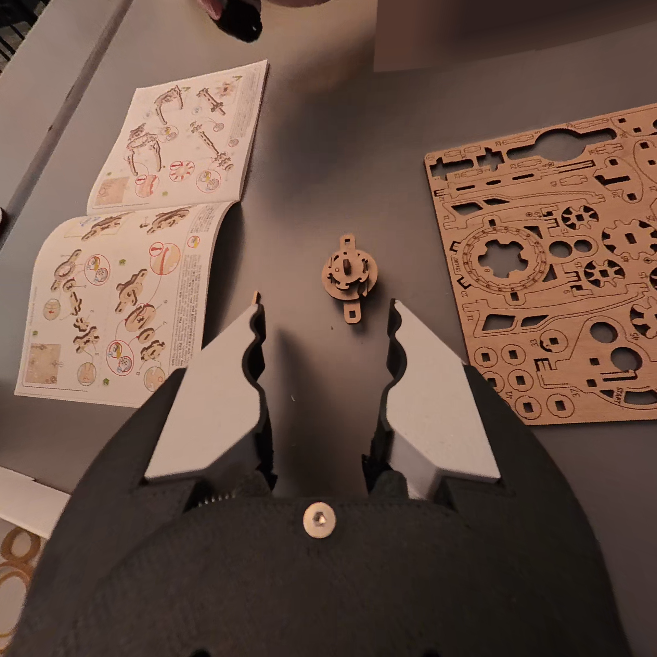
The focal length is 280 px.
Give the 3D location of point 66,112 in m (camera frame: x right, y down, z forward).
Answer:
(-0.281, -0.232, 0.296)

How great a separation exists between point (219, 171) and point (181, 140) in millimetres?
62

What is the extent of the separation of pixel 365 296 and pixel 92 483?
0.121 metres

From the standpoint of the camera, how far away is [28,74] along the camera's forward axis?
34.5 centimetres

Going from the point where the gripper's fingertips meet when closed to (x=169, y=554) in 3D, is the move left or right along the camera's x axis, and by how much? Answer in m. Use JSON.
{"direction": "left", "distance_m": 0.026}

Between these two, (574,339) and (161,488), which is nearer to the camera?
(161,488)

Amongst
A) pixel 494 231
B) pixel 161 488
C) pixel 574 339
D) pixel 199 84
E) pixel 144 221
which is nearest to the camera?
pixel 161 488

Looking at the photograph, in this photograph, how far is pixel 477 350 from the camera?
0.443 feet

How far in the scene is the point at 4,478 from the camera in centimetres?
15.8

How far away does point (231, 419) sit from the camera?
74 mm

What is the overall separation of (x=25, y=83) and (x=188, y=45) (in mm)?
233

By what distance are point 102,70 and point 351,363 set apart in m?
0.435

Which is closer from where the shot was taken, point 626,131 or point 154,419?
point 154,419

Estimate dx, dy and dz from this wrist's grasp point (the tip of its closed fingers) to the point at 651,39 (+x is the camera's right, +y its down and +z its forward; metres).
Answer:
(0.201, -0.166, 0.019)

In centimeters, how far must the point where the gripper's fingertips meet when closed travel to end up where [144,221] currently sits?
14.9

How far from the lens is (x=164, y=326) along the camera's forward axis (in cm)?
17.0

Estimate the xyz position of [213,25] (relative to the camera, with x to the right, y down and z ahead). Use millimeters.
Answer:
(-120, -315, 287)

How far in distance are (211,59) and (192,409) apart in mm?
352

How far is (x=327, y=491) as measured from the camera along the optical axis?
13.2 centimetres

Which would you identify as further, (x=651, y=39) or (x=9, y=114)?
(x=9, y=114)

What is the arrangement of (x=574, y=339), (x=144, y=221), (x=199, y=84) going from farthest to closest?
(x=199, y=84) → (x=144, y=221) → (x=574, y=339)

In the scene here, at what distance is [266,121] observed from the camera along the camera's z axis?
8.86 inches

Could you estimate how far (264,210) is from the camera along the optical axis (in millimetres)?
195

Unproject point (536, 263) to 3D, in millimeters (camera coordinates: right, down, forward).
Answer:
(107, -33, 142)

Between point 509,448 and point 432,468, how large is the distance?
0.067 ft

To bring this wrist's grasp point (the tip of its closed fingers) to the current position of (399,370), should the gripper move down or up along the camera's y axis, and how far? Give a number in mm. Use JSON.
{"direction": "down", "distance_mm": 29}

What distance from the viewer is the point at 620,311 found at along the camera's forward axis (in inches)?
5.02
